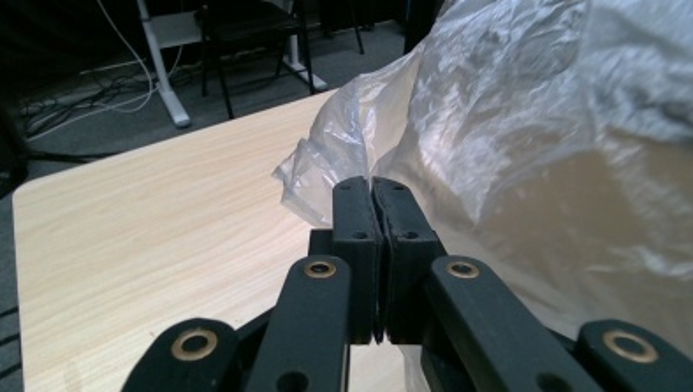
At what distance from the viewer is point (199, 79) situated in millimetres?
2166

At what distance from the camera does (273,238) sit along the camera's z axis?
0.402 m

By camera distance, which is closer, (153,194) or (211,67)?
(153,194)

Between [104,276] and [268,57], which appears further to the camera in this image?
[268,57]

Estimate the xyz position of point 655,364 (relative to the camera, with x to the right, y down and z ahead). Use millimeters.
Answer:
(42, 23, 53)

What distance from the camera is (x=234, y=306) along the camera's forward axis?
33.8 cm

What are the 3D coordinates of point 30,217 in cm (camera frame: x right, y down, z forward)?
(-35.5, 2.4, 41.6)

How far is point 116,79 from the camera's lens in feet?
6.766

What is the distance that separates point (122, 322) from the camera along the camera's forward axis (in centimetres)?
32.2

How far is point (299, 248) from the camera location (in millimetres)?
391

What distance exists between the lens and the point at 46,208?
42.7 centimetres

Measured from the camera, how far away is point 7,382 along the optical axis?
917 mm

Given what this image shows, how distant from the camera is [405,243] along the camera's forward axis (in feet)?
0.263

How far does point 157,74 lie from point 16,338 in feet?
4.974

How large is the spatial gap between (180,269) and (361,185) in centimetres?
31.3

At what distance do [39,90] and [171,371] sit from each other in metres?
2.448

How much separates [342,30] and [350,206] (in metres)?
2.942

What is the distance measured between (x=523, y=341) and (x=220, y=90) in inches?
87.68

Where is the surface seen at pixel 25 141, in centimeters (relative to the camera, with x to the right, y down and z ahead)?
(-123.3, -20.9, 141.6)

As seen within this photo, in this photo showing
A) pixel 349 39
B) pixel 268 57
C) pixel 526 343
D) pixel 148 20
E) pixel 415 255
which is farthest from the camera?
pixel 349 39

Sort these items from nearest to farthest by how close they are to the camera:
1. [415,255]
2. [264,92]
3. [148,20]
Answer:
[415,255] → [148,20] → [264,92]

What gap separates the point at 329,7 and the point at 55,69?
167.5 centimetres

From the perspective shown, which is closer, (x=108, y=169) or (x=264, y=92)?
(x=108, y=169)
